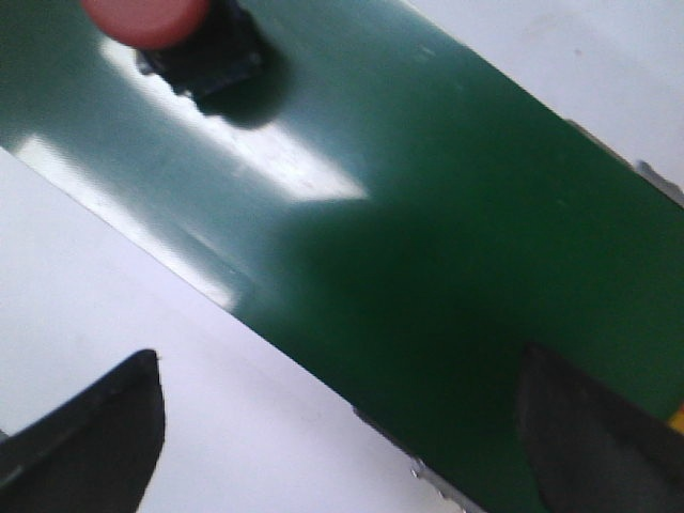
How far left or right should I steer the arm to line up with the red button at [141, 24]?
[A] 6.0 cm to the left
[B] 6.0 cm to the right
A
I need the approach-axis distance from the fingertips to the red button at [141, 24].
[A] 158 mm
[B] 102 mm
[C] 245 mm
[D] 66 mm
D
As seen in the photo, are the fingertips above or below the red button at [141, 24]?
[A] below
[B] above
A
